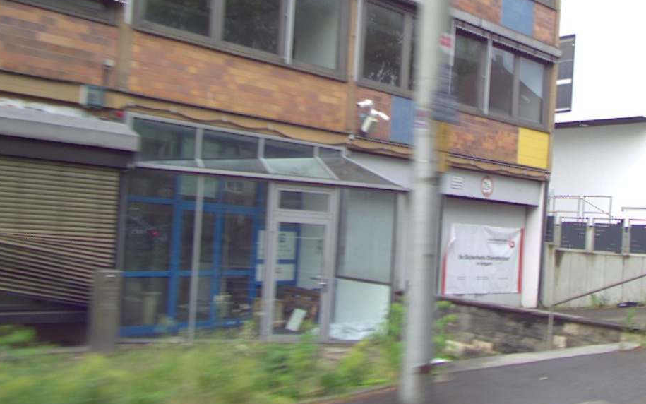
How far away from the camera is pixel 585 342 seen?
9.88m

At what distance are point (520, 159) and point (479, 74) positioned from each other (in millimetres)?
2529

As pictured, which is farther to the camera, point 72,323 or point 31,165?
point 72,323

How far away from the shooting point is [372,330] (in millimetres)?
13013

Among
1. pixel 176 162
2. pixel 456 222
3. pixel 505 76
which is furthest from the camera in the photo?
pixel 505 76

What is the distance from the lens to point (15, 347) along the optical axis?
10.4 metres

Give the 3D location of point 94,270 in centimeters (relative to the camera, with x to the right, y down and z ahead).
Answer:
(-333, 96, 1029)

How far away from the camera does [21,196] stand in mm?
10019

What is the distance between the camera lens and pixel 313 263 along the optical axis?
15.1 metres

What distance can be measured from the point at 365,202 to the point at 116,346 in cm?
664

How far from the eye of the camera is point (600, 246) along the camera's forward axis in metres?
18.1

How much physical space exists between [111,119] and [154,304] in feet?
10.6

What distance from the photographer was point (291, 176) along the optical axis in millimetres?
12250

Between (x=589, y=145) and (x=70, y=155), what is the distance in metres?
20.1

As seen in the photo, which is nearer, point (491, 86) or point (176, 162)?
point (176, 162)

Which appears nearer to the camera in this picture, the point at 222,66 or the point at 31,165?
the point at 31,165

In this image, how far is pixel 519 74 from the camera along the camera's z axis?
1995 centimetres

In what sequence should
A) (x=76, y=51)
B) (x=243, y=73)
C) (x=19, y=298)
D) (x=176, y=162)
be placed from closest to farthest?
(x=19, y=298), (x=76, y=51), (x=176, y=162), (x=243, y=73)

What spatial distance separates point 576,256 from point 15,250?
14.1m

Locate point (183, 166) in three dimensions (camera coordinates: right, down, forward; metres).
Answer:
(-2.30, -0.56, 11.67)

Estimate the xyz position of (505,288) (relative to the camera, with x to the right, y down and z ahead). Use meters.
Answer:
(4.95, 2.25, 18.88)

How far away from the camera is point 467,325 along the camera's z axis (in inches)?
456

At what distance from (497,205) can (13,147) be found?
496 inches
